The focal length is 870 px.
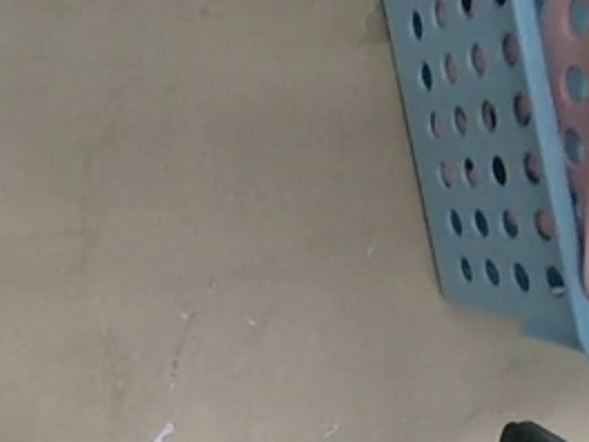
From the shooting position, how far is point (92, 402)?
25.0cm

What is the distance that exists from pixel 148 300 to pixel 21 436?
5.3 centimetres

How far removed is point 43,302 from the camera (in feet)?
0.804

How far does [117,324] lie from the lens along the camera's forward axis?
0.830ft

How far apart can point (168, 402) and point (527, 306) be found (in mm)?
109

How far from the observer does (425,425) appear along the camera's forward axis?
0.290 metres

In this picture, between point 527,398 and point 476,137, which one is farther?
point 527,398

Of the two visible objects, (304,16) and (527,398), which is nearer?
(304,16)

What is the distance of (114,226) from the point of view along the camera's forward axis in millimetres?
253

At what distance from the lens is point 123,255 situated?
25.3 centimetres

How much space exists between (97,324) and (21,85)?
7.0 cm

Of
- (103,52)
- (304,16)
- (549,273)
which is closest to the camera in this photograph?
(549,273)

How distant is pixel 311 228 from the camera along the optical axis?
0.902 ft

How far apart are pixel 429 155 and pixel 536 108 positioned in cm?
6.8

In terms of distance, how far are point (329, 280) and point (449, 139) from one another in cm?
5.8

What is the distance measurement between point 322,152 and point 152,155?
0.177 ft

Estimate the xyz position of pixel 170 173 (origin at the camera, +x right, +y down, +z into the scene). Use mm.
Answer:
(-37, -14, 259)

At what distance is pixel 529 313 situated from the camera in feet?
0.785

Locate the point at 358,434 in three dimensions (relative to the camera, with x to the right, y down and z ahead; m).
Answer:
(0.021, 0.070, 0.281)

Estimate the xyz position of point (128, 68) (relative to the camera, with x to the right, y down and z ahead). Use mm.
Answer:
(-48, -44, 254)

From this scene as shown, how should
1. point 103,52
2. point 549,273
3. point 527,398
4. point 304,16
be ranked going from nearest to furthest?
point 549,273 → point 103,52 → point 304,16 → point 527,398

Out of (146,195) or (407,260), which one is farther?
(407,260)

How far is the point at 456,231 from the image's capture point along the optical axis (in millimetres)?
270
